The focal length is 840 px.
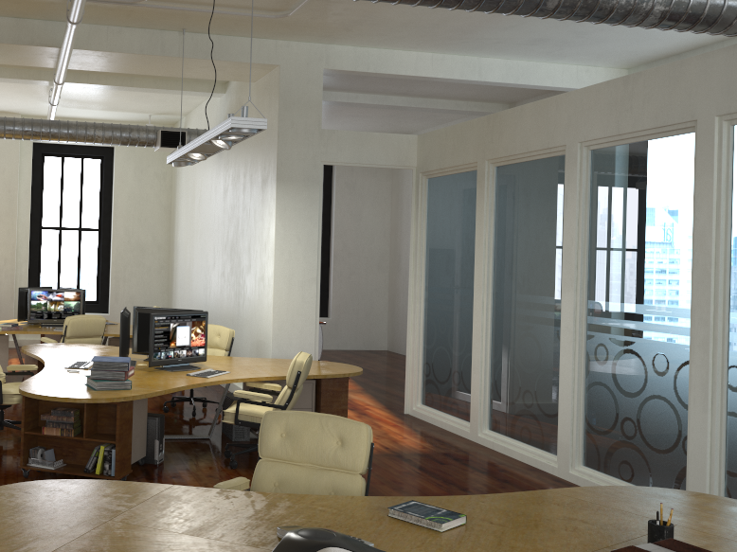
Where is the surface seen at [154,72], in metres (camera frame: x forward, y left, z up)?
(10.14, 2.63, 2.55)

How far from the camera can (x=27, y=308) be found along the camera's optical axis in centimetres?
1149

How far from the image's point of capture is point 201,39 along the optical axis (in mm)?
9485

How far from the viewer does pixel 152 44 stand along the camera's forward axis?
30.4ft

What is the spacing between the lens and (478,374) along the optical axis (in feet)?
30.3

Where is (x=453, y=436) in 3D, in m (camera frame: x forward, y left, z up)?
(9.47, -0.86, -1.72)

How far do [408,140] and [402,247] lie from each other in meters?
7.13

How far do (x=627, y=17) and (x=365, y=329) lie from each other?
504 inches

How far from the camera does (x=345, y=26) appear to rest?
935cm

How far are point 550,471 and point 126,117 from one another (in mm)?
10550

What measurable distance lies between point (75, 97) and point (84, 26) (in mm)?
4587

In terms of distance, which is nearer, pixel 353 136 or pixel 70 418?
pixel 70 418

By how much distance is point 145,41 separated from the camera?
923 cm

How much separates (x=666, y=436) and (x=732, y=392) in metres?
0.73

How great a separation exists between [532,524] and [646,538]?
1.43 ft

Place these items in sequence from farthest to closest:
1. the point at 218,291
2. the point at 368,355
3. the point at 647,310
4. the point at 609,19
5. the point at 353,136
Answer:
the point at 368,355 > the point at 218,291 > the point at 353,136 > the point at 647,310 > the point at 609,19

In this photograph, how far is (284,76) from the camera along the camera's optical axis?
390 inches

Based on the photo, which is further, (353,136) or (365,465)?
(353,136)

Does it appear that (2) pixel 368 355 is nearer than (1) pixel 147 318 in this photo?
No

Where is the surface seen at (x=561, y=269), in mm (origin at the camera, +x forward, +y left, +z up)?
(8171, -1690, 68)

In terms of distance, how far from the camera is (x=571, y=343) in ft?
25.9

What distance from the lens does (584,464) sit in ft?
25.8

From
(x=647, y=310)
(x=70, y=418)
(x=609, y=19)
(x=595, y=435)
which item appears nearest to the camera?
(x=609, y=19)
